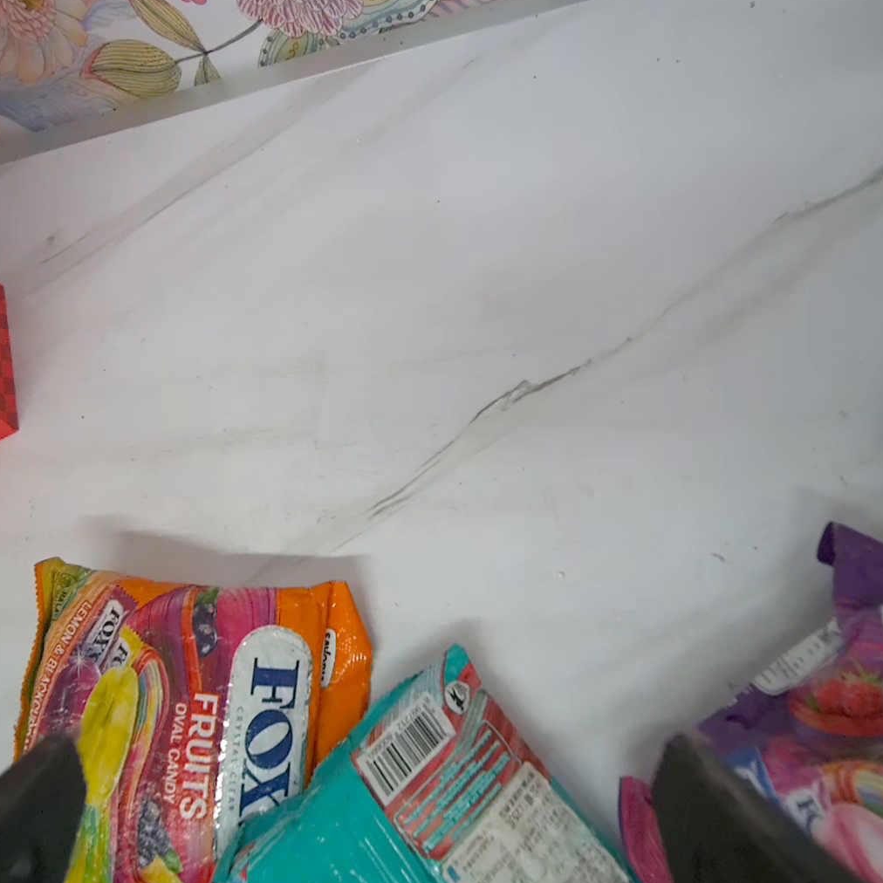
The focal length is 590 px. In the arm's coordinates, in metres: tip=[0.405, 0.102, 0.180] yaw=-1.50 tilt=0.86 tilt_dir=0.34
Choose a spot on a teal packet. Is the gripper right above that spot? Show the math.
Teal packet: pixel (444, 844)
Where the gripper would land: (469, 707)
Gap right in the image ≈ -0.010 m
Gap up in the image ≈ -0.041 m
Image right, in the arm's axes = (cos(yaw), sin(yaw)) = (cos(-1.50), sin(-1.50)) = (0.071, -0.997)
Image up, in the arm's axes = (-sin(yaw), cos(yaw)) = (0.997, 0.071)
Move = gap right * image right + gap up * image up = -0.010 * (0.071, -0.997) + (-0.041) * (0.997, 0.071) = (-0.042, 0.007) m
New position = tip + move = (0.405, 0.102) + (-0.042, 0.007) = (0.363, 0.109) m
Length of the move = sqrt((-0.042)^2 + 0.007^2) = 0.043 m
Lined up (within 0.02 m)? 0.043 >= 0.02, so no
